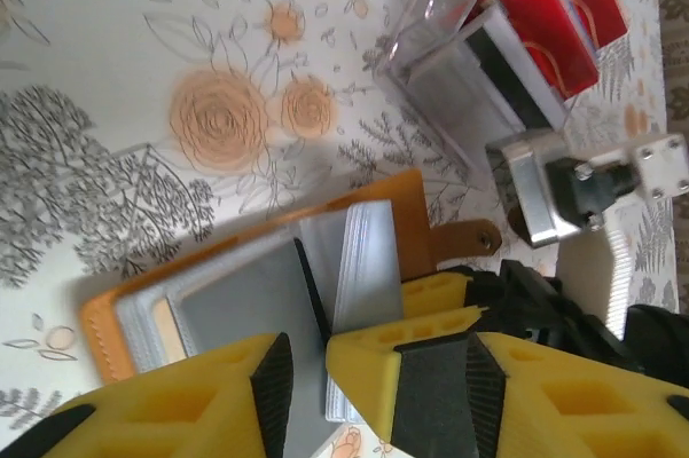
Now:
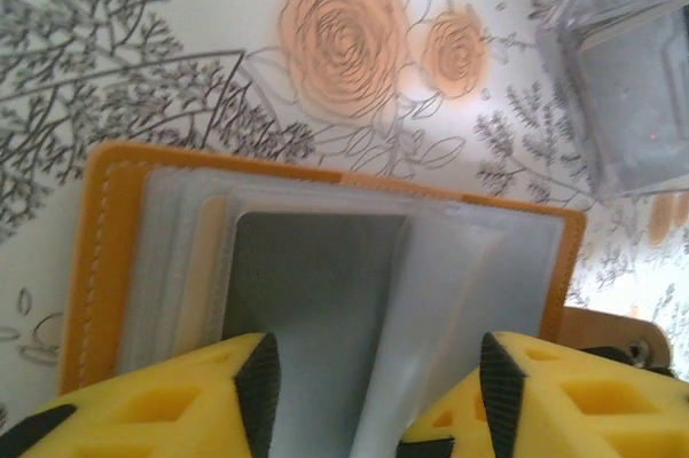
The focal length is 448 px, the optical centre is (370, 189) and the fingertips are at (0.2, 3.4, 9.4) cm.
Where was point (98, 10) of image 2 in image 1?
[53, 142]
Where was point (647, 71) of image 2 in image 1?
[459, 86]
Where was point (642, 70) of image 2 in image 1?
[456, 86]
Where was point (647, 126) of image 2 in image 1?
[478, 124]
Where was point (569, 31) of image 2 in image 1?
[399, 70]
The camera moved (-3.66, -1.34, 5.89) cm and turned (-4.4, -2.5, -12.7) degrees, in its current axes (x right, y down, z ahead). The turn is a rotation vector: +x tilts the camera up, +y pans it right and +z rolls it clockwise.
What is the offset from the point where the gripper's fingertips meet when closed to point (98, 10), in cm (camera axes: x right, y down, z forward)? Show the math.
Same point in image 1: (53, 142)
Lens distortion: small
Corrected for the turn = (53, 142) rotated by (4.4, 2.5, 12.7) degrees = (98, 43)
Disparity in y = 43 − 10 = 33 px
Pixels from centre = 43 − 189 = -146 px
Depth = (focal length × move down − pixels from centre × move ahead) / disparity = (448 × (-1.34) − (-146) × 5.89) / 33 = (-600.32 − (-859.94)) / 33 = 259.62 / 33 = 7.9 cm
Right of the camera = (x − centre x) × depth / focal length = (98 − 370) × 7.9 / 448 = -4.8 cm
Down from the camera = (y − centre y) × depth / focal length = (10 − 189) × 7.9 / 448 = -3.2 cm
Offset = (right, down, depth) − fingertips = (-4.8, -3.2, 7.9) − (0.2, 3.4, 9.4) = (-5.0, -6.6, -1.5) cm
Would the fingertips close on that exact spot? no
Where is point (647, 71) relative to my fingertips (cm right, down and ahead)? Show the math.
Same point in image 1: (459, 86)
Lens distortion: small
Corrected for the turn = (459, 86) rotated by (4.4, 2.5, 12.7) degrees = (506, 73)
Disparity in x = 506 − 647 = -141 px
Pixels from centre = 506 − 370 = 136 px
Depth = (focal length × move right − pixels from centre × move ahead) / disparity = (448 × (-3.66) − 136 × 5.89) / (-141) = (-1639.68 − 801.04) / (-141) = -2440.72 / (-141) = 17.3 cm
Right of the camera = (x − centre x) × depth / focal length = (647 − 370) × 17.3 / 448 = 10.7 cm
Down from the camera = (y − centre y) × depth / focal length = (71 − 189) × 17.3 / 448 = -4.6 cm
Offset = (right, down, depth) − fingertips = (10.7, -4.6, 17.3) − (0.2, 3.4, 9.4) = (10.5, -8.0, 7.9) cm
Would the fingertips close on that exact spot? no
